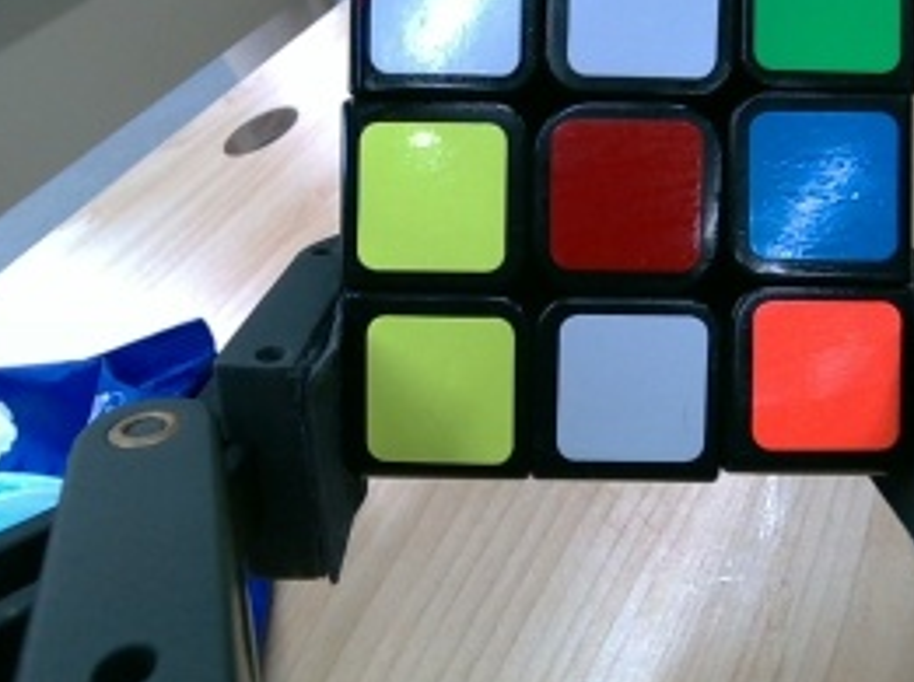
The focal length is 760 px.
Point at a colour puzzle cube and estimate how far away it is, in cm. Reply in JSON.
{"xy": [625, 309], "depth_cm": 8.1}
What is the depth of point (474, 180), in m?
0.080
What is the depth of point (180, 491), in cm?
6.2
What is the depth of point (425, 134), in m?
0.080
